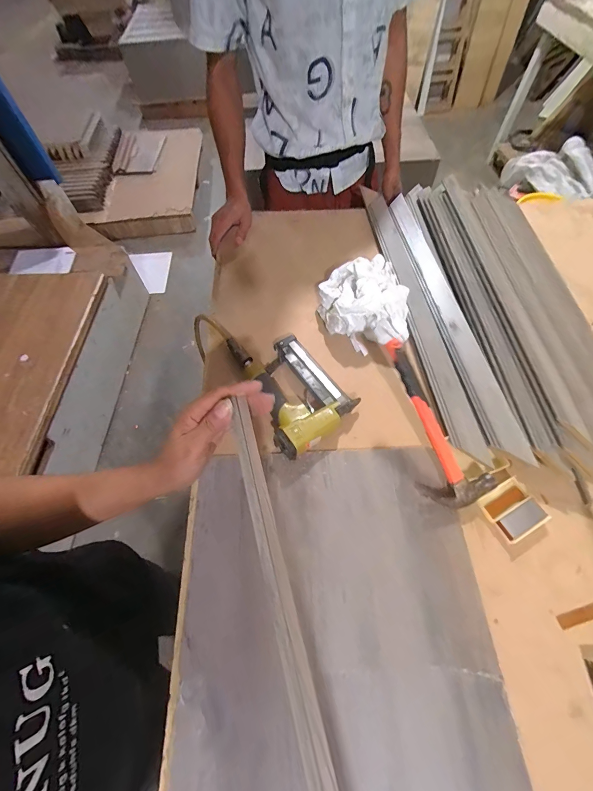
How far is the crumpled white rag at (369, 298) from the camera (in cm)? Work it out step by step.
Opposite edges: (364, 257), (364, 356)
Real span: about 18.5 cm
Span in pixels = 356 - 257 = 99 px
Focal length: about 330 px
Depth = focal length * real span / span in pixels = 330 * 18.5 / 99 = 61.7 cm
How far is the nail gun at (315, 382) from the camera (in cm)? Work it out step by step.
Opposite edges: (257, 366), (329, 435)
Real span: about 16.4 cm
Span in pixels = sqrt((329 - 257)^2 + (435 - 366)^2) = 100 px
Depth = focal length * real span / span in pixels = 330 * 16.4 / 100 = 54.1 cm
